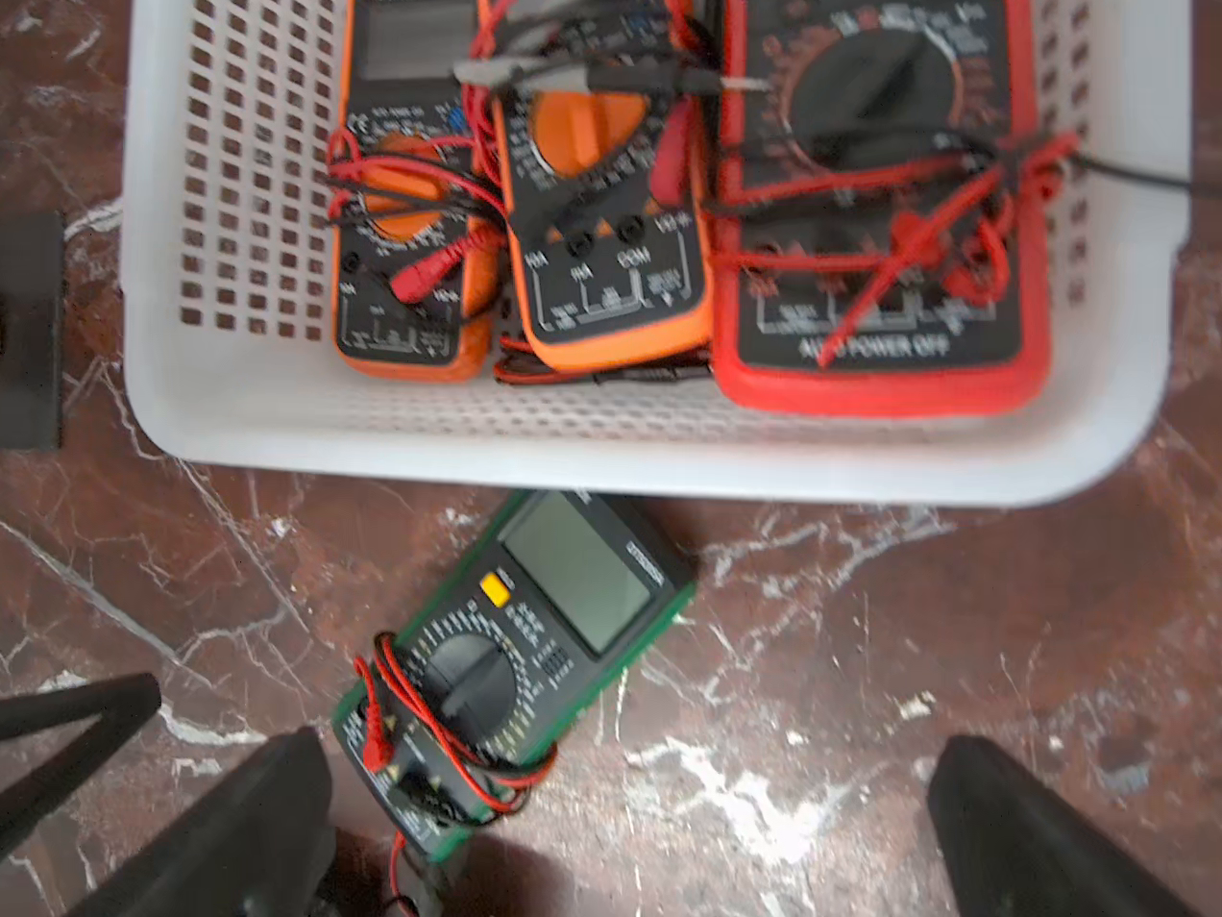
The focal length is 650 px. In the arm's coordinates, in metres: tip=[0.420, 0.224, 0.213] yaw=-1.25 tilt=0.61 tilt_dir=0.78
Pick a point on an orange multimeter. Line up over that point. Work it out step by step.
Orange multimeter: at (405, 222)
Spot straight below the gripper: (763, 549)
Offset right in the image ≈ -0.151 m
Offset up in the image ≈ 0.136 m
Image right, in the arm's axes = (cos(yaw), sin(yaw)) = (cos(-1.25), sin(-1.25)) = (0.315, -0.949)
Image up, in the arm's axes = (-sin(yaw), cos(yaw)) = (0.949, 0.315)
Move = offset right × image right + offset up × image up = -0.151 × (0.315, -0.949) + 0.136 × (0.949, 0.315) = (0.081, 0.186) m
Goal = tip + move = (0.420, 0.224) + (0.081, 0.186) = (0.501, 0.410) m
Length of the move = √(0.081² + 0.186²) = 0.203 m
Lined up already (within 0.02 m)? 0.203 ≥ 0.02, so no
